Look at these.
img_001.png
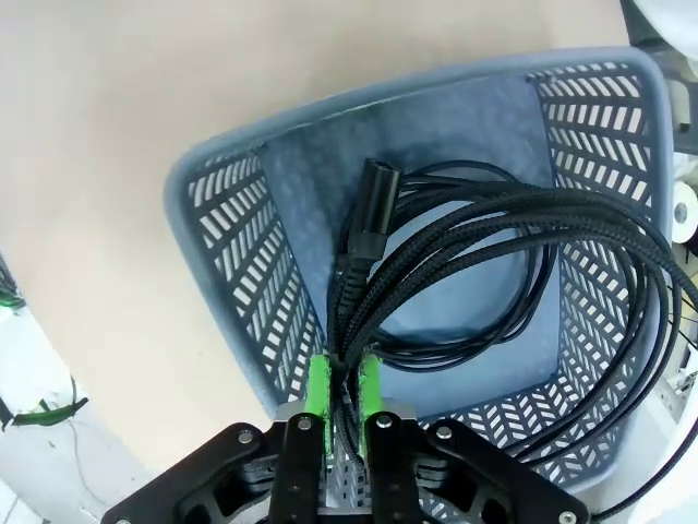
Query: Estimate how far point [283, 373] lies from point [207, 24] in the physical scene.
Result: about 23.0cm
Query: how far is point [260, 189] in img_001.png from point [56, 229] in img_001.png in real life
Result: about 20.5cm
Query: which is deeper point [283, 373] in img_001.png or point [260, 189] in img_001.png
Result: point [260, 189] in img_001.png
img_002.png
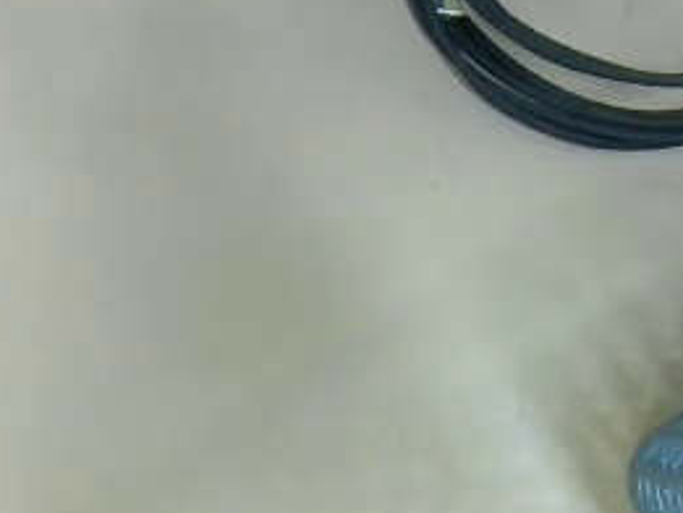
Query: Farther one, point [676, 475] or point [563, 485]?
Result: point [563, 485]
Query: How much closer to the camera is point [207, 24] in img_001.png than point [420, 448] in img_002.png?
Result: 8.8cm
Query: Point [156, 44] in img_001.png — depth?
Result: about 22.0cm
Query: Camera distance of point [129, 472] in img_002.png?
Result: about 30.6cm
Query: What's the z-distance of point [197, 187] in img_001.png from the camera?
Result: about 15.7cm
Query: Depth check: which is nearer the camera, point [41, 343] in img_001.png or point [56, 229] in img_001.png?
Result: point [56, 229] in img_001.png
